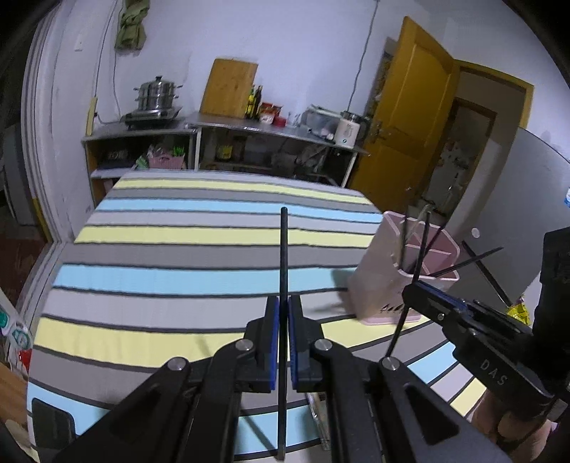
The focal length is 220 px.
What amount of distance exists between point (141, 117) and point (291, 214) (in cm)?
106.8

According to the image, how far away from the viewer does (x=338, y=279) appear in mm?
360

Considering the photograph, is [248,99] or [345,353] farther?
[248,99]

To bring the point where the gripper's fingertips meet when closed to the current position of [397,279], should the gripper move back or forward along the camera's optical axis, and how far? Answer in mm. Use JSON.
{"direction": "forward", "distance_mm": 112}

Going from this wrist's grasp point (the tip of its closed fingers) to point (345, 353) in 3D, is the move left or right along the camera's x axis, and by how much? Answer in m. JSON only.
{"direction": "right", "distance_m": 0.024}

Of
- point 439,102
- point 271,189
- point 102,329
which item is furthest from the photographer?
point 439,102

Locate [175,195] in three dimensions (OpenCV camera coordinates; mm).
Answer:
(-238, -109, 443)

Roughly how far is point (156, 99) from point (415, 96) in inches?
70.36

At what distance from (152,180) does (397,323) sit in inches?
24.39

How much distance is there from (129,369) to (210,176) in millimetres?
499

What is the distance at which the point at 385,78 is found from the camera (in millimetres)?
1160

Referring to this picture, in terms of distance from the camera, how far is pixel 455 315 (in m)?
0.102

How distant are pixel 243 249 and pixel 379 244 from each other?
0.708 feet

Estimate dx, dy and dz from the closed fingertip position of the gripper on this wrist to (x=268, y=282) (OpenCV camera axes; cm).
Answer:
(-2.0, 2.1, 19.2)

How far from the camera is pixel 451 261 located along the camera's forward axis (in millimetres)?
281

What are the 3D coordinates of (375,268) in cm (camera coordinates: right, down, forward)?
(13.1, 3.4, 28.7)

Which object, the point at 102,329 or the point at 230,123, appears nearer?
the point at 102,329

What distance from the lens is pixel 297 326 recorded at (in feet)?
0.292

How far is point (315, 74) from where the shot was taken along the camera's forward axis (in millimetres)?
1270

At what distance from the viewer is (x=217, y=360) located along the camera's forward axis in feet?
0.225

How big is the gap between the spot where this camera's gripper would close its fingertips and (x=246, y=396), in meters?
0.144

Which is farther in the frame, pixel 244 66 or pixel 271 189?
pixel 244 66

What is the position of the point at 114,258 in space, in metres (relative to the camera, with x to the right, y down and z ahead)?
(-0.264, 0.022, 0.271)

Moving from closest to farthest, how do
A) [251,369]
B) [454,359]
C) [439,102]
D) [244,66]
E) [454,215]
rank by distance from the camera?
[251,369] < [454,359] < [244,66] < [439,102] < [454,215]

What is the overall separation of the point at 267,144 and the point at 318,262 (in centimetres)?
136.9

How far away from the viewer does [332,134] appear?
132.6 centimetres

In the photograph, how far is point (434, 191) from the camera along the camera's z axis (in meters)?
2.980
